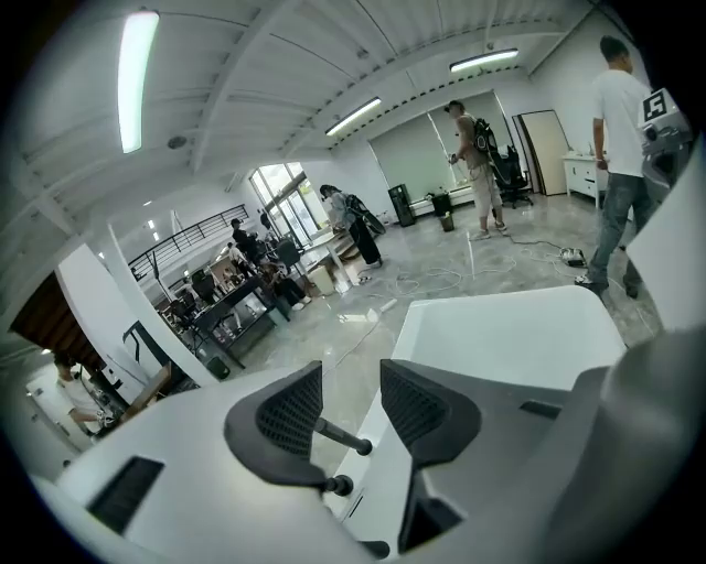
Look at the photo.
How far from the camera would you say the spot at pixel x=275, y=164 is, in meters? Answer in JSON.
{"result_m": 2.91}
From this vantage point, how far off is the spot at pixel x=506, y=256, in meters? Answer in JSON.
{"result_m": 1.43}
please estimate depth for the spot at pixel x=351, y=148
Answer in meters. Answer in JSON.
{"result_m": 3.88}
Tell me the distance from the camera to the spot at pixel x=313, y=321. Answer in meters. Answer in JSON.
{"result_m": 2.13}
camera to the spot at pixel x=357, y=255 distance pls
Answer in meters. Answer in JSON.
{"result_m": 3.68}
